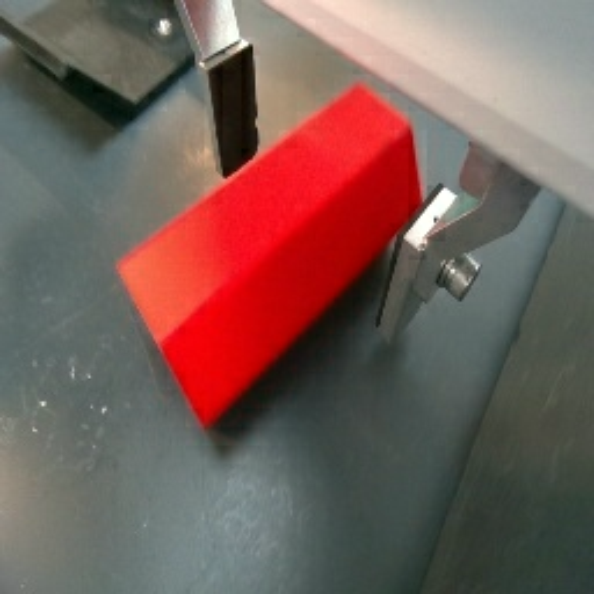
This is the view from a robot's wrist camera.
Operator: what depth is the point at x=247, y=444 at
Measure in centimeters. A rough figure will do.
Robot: 13 cm
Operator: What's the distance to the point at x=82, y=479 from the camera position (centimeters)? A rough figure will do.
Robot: 12 cm
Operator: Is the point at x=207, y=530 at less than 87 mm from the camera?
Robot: no
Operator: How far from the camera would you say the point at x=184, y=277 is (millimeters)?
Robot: 102 mm
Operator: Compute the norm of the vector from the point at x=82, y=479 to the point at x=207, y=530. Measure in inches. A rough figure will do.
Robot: 2 in
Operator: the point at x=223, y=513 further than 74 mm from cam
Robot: yes
